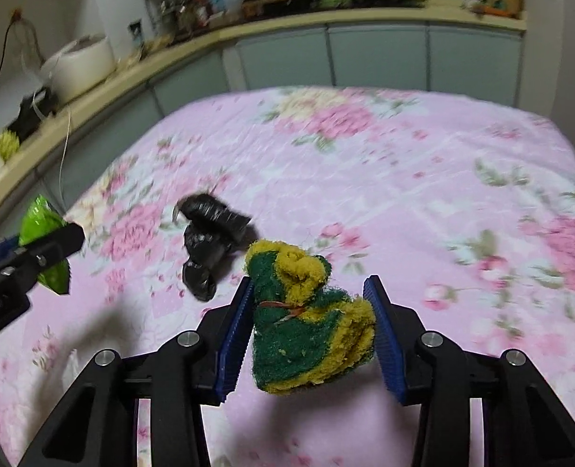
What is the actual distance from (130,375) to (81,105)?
75.1 cm

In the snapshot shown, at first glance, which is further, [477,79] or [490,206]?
[477,79]

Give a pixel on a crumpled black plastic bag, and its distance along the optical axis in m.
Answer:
[209, 239], 0.199 m

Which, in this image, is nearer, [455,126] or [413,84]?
[455,126]

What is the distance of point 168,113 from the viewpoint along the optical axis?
801mm

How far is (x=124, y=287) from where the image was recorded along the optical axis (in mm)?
226

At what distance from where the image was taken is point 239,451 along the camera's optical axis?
125 millimetres

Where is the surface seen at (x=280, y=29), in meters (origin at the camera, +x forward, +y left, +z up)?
(0.881, 0.039, 0.747)

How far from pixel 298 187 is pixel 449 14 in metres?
0.951

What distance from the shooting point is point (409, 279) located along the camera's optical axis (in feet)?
0.583

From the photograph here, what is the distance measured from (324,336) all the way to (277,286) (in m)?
0.029

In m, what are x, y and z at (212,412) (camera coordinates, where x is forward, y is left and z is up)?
(0.144, 0.046, -0.105)

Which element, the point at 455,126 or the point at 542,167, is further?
the point at 455,126

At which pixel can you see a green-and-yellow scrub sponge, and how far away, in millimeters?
[309, 329], 96 millimeters

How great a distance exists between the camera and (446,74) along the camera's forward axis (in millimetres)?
823

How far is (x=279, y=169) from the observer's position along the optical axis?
0.292 m

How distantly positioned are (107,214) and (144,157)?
0.372 feet

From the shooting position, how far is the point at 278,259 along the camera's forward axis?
11.0cm

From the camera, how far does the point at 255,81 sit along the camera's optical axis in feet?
3.509
